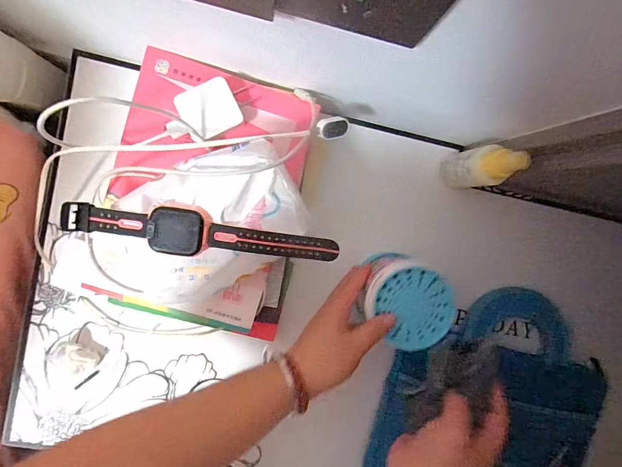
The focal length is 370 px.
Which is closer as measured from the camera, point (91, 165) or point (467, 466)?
point (467, 466)

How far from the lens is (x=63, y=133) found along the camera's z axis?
1.314 ft

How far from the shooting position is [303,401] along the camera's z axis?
1.026 feet

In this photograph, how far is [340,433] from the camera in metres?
0.529

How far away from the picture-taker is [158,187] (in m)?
0.313

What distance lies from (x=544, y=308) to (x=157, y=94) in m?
0.515

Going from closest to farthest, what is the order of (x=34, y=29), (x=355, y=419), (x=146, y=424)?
(x=146, y=424), (x=34, y=29), (x=355, y=419)

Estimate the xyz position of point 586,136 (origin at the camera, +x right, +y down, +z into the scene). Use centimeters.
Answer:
(21.8, -7.6, 29.3)

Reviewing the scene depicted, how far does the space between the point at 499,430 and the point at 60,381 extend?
45.7cm

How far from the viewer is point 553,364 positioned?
1.561 ft

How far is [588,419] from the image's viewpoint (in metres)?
0.473

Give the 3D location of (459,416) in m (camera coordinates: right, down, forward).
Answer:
(0.129, 0.160, 0.322)

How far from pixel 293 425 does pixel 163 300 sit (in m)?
0.324

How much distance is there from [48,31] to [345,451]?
24.22 inches

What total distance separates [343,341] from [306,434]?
10.58 inches

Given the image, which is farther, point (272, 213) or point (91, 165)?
point (91, 165)

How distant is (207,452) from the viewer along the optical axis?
0.940ft

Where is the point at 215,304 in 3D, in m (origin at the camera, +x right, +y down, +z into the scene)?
(-0.095, 0.070, 0.368)

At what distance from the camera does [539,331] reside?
47.5cm

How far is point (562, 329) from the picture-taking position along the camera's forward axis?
475 millimetres

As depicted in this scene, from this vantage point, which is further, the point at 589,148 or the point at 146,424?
the point at 589,148

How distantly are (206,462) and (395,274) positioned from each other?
8.97 inches

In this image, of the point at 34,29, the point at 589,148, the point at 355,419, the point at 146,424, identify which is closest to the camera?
the point at 146,424
